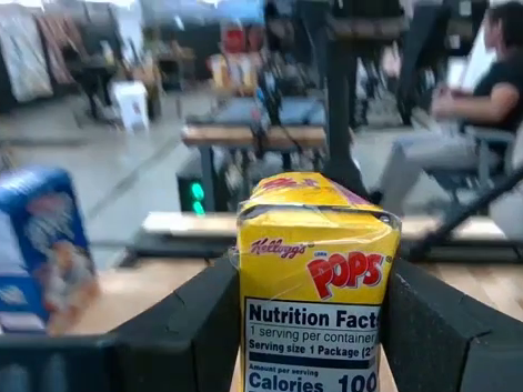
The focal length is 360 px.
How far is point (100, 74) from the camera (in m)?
5.592
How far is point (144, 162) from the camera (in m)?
4.142
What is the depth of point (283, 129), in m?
1.666
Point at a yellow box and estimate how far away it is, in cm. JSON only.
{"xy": [317, 238], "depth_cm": 8.7}
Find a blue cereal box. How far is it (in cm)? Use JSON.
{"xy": [16, 214], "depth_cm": 24.3}
